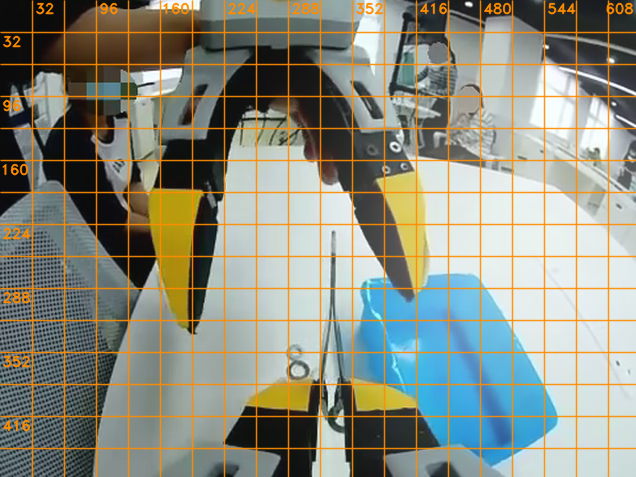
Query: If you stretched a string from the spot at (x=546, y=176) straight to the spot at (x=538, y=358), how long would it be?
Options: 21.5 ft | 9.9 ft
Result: 9.9 ft
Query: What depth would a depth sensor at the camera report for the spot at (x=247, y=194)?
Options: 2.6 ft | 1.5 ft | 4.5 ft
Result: 1.5 ft
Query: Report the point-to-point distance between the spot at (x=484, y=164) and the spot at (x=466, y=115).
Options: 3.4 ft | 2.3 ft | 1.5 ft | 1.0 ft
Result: 1.5 ft
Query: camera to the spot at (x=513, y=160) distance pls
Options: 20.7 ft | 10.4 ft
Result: 10.4 ft
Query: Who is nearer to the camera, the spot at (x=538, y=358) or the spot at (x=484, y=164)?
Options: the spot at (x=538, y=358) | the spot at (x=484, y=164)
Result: the spot at (x=538, y=358)
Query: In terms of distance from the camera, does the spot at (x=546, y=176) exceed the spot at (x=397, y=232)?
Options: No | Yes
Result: Yes
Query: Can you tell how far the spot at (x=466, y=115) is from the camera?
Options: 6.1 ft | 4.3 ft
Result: 6.1 ft
